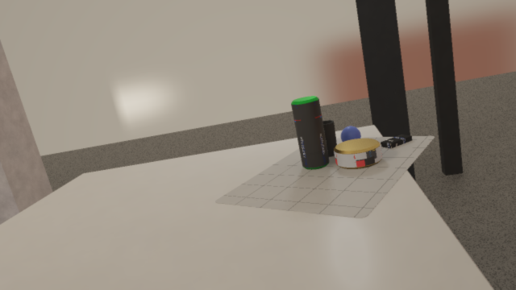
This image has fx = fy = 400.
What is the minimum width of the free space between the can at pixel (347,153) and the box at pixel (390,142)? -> 0.043m
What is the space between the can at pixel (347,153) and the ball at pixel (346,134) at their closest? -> 0.053m
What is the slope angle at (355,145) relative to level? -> 0°
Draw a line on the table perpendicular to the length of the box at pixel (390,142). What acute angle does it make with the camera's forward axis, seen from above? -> 27°
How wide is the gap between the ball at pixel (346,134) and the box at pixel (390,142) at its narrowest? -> 0.048m
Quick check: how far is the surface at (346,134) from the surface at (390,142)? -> 0.093m
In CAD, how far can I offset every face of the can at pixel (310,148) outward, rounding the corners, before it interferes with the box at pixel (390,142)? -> 0.118m
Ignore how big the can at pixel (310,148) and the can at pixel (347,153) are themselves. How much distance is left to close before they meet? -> 0.013m
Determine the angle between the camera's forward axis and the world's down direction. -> 76°
